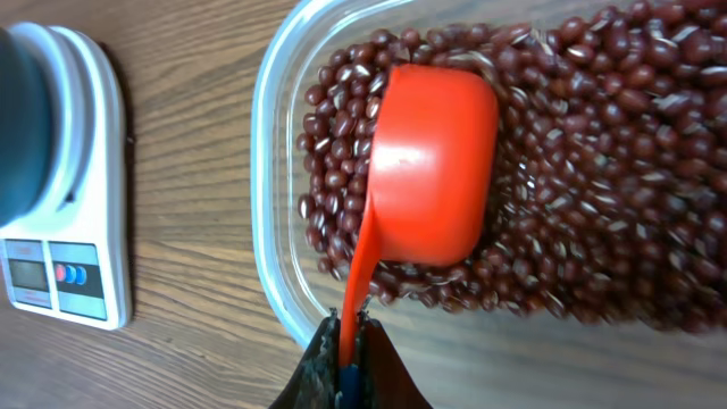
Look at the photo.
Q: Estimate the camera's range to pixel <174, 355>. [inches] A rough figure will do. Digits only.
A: 10
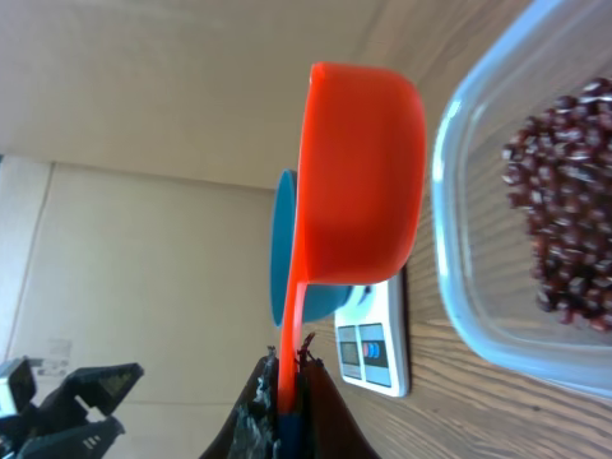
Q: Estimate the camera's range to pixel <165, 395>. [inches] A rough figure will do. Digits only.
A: 45
